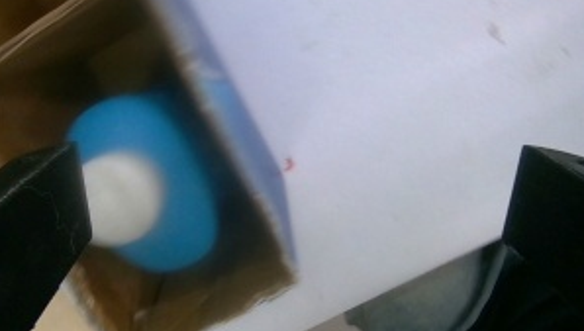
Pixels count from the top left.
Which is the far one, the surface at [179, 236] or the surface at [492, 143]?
the surface at [492, 143]

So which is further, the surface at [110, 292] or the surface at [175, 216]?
the surface at [110, 292]

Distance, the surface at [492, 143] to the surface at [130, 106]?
~29.8 cm

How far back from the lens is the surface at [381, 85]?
~34.0 cm

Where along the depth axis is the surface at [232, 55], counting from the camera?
~32.4 cm

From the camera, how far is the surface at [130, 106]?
~17.3 cm

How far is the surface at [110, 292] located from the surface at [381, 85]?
~24.3 cm

